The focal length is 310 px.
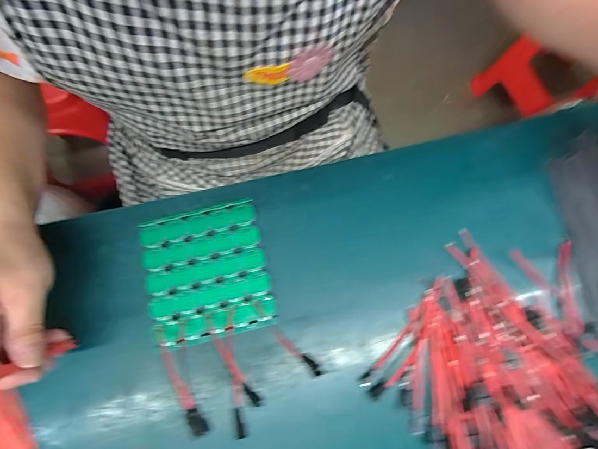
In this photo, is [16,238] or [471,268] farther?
[471,268]

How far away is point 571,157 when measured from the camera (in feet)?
1.02

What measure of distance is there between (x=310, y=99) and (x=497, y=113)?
1.06m

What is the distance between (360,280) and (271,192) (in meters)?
0.12

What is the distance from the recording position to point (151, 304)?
0.28 metres

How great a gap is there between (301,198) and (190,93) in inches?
5.35

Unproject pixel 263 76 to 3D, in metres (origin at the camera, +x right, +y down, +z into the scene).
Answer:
(-0.029, -0.118, 0.241)

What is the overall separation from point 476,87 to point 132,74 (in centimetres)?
128.4

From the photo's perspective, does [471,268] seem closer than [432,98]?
Yes

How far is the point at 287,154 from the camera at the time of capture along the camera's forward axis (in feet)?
1.21

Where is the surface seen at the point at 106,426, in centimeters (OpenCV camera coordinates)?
(-16.3, 17.0, 26.3)

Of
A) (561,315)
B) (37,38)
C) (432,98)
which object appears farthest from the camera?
(432,98)

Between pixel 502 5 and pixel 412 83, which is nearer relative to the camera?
pixel 502 5

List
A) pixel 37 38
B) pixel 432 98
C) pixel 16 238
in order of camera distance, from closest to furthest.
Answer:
pixel 37 38 → pixel 16 238 → pixel 432 98

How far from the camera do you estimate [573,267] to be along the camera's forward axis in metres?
0.29

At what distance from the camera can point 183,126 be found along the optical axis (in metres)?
0.27

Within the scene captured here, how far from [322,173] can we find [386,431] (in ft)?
0.78

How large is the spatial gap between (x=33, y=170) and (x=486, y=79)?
1340mm

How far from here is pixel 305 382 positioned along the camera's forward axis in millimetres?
275

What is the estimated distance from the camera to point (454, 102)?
1.19 meters

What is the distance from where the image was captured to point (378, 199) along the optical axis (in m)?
0.30

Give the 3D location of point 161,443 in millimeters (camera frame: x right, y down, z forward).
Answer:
(-114, 181, 258)

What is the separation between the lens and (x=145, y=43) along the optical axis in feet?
0.65
